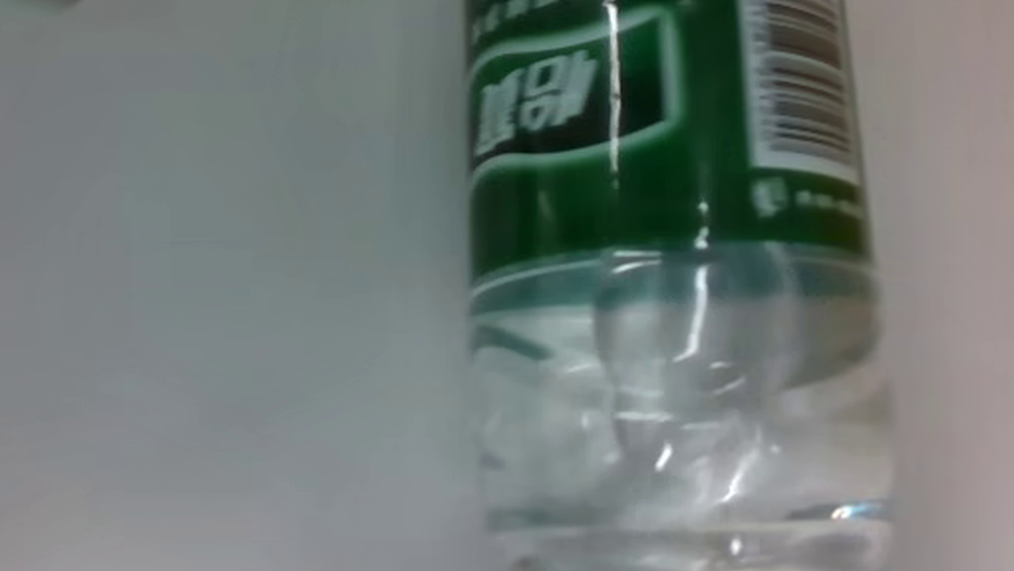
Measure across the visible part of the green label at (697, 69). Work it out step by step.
Real size ≈ 5.4 cm
Edge pixels: (470, 83), (847, 60)
Apparent size = √((847 - 470)² + (83 - 60)²) = 378 px
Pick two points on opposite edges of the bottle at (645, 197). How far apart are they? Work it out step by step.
Real size ≈ 5.5 cm
Edge pixels: (471, 201), (864, 194)
Apparent size = √((864 - 471)² + (201 - 194)²) = 393 px
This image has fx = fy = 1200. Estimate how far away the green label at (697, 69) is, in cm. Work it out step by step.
Depth = focal length · real size / apparent size = 1200 · 5.4 / 378 = 17.1 cm
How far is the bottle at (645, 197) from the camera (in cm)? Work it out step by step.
Depth = focal length · real size / apparent size = 1200 · 5.5 / 393 = 16.8 cm
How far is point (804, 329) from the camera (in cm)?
15.9
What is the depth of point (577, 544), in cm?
15.9
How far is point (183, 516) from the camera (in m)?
0.210
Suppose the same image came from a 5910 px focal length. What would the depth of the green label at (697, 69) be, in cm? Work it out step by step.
Depth = focal length · real size / apparent size = 5910 · 5.4 / 378 = 84.4 cm
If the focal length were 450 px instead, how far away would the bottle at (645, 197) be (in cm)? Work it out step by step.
Depth = focal length · real size / apparent size = 450 · 5.5 / 393 = 6.3 cm
